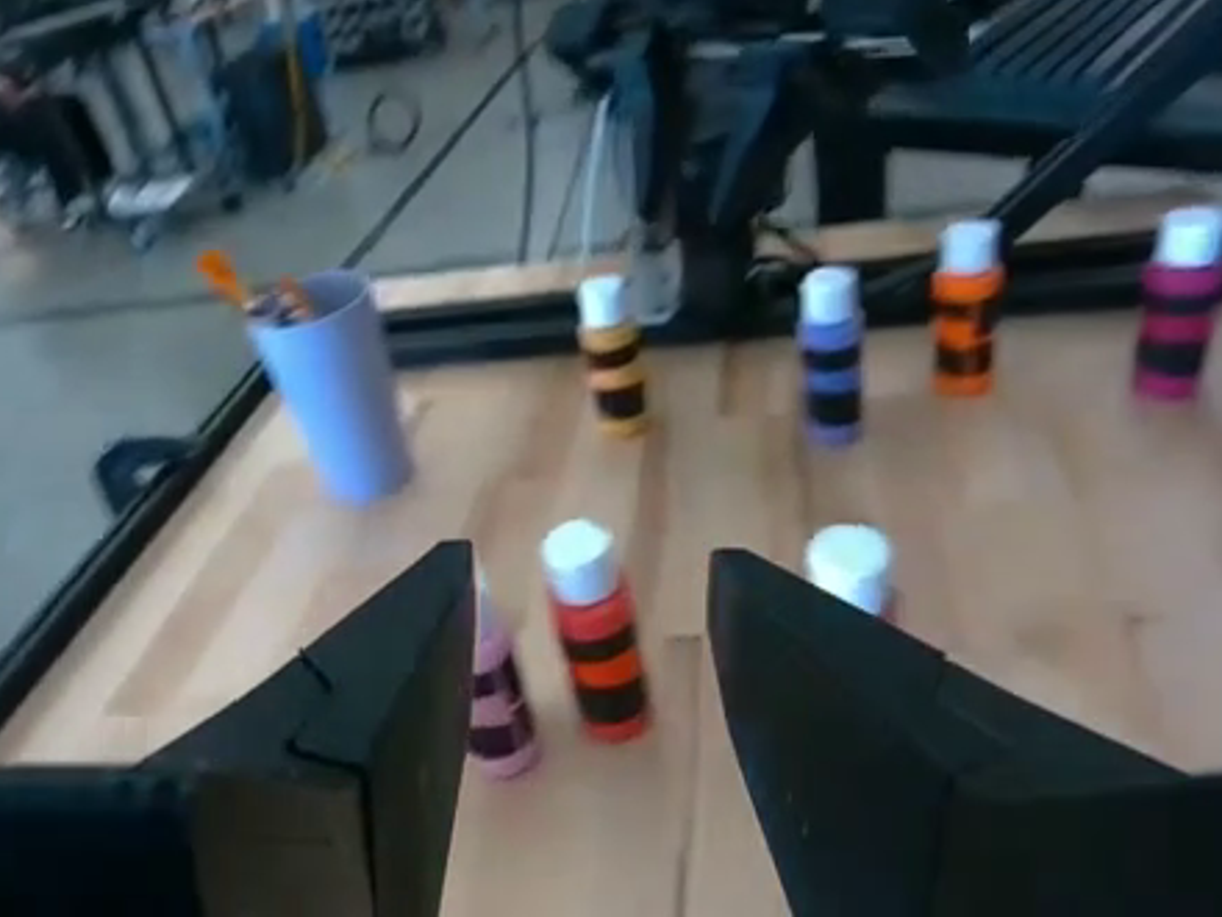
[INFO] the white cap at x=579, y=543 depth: 34 centimeters
